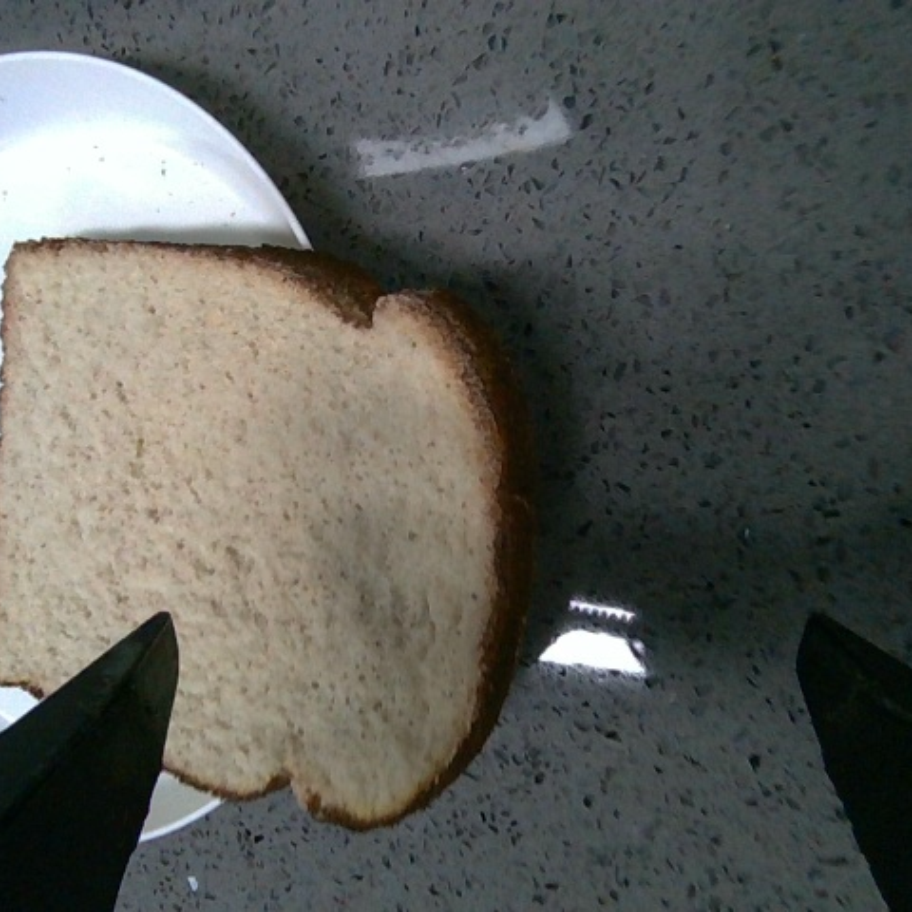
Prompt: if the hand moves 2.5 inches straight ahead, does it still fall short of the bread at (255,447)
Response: no

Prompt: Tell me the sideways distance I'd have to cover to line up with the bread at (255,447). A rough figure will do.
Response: left: 4 centimeters

